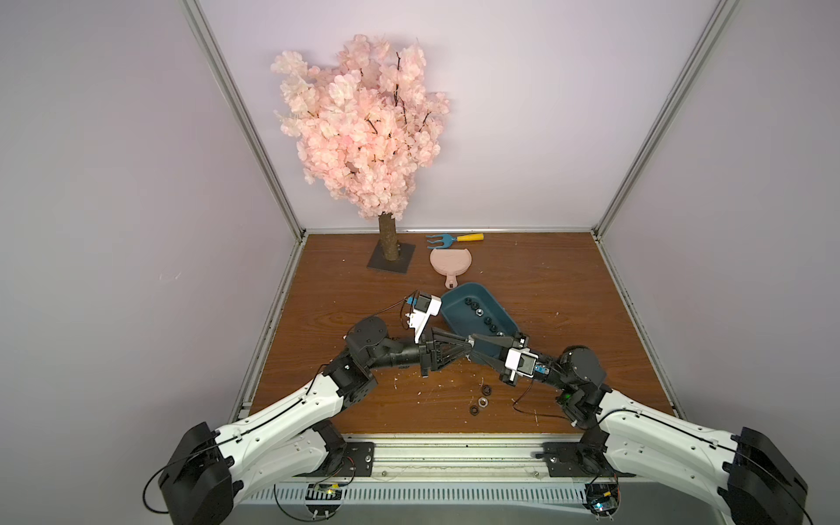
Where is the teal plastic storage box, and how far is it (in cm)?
(468, 306), 101.5 cm
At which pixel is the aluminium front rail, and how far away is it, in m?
(400, 459), 0.767 m
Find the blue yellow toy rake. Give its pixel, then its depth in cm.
(446, 241), 118.4 cm
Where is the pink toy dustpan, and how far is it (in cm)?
(450, 263), 113.3 cm
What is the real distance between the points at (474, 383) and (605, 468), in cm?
33.5
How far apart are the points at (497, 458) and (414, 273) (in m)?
0.594
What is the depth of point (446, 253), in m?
1.159
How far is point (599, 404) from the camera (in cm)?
57.2
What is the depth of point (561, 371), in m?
0.569
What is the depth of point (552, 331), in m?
0.965
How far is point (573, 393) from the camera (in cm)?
58.7
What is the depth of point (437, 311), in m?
0.601
